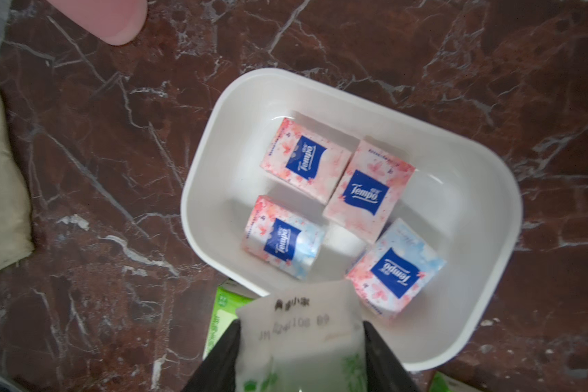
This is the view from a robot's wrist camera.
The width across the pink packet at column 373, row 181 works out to 5.1 centimetres.
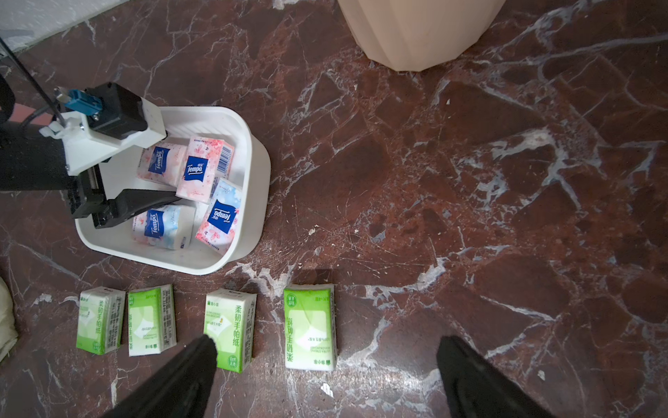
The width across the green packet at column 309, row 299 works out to 5.2 centimetres.
